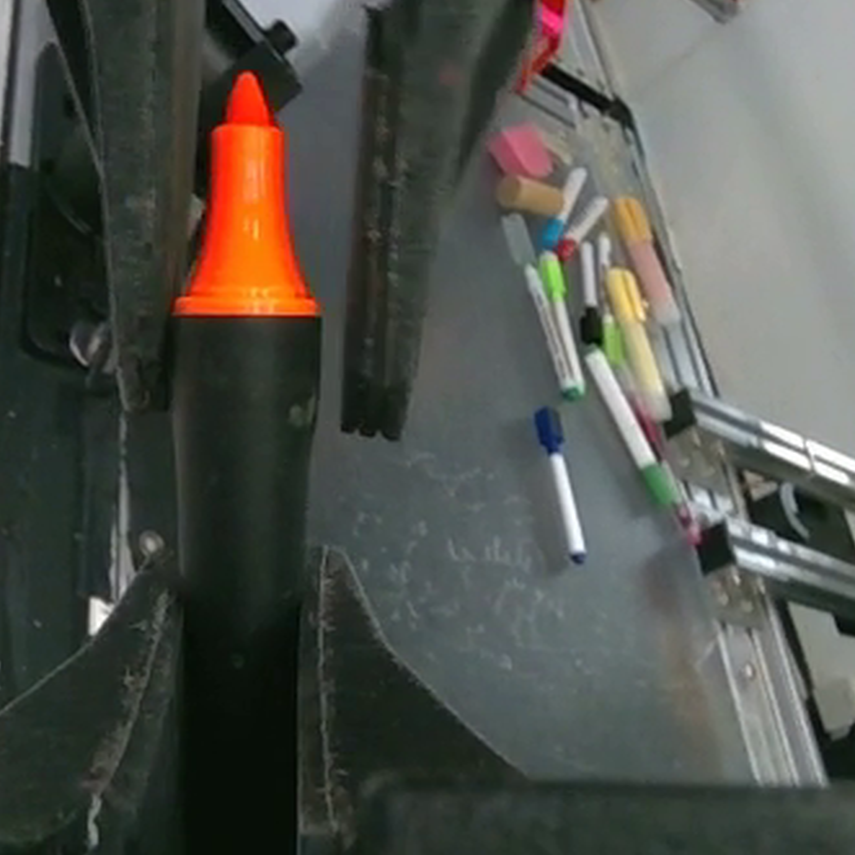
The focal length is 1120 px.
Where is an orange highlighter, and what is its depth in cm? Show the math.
Location: (244, 311)
Edge pixels: (179, 521), (306, 521)
Size in the image = 306 - 179 = 127 px
Real size ≈ 1.4 cm
Depth = focal length × real size / size in the image = 1120 × 1.4 / 127 = 12.3 cm
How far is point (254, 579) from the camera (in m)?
0.119
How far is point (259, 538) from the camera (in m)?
0.119
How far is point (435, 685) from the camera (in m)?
0.562
